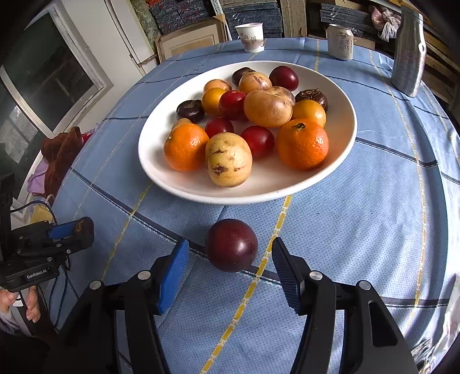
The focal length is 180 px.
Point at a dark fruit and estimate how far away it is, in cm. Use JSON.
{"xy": [230, 244], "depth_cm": 11.2}
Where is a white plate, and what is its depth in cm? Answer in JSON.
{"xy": [270, 181], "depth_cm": 14.7}
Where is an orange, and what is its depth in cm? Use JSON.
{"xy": [302, 142], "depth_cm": 11.9}
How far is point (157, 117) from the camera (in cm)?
21.8
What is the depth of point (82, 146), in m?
0.530
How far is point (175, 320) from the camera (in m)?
0.122
